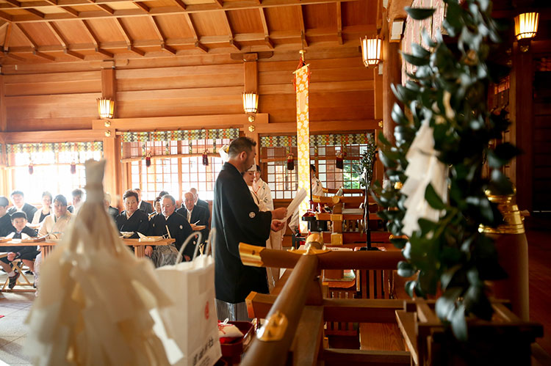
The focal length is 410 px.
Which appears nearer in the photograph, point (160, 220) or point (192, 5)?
point (160, 220)

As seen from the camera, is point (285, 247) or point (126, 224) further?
point (285, 247)

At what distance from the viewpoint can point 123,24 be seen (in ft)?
29.6

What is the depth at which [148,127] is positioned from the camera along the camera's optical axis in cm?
985

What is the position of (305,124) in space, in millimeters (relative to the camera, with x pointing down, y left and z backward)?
(-813, -422, -5723)

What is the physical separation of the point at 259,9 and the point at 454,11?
8331 millimetres

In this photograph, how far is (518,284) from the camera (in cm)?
107

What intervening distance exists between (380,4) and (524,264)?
6911 mm

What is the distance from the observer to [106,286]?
2.13ft

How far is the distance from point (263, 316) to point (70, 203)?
10.4 m

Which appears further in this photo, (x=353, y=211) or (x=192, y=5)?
(x=192, y=5)

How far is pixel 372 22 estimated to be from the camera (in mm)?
8547

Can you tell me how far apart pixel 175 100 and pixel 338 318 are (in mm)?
9060

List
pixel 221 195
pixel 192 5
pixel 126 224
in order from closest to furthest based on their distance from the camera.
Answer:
pixel 221 195, pixel 126 224, pixel 192 5

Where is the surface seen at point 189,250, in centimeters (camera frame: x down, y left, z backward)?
(113, 144, -690)

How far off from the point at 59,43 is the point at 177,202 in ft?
14.7

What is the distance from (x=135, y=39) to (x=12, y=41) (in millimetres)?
3025

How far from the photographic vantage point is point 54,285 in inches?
25.0

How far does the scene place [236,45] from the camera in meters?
9.17

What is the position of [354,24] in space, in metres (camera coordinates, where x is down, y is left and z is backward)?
(-3.32, -1.65, -8.65)

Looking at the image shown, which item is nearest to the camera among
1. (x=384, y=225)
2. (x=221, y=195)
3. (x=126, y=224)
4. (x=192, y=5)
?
(x=221, y=195)

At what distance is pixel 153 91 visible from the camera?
9938mm

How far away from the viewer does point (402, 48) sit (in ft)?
15.4
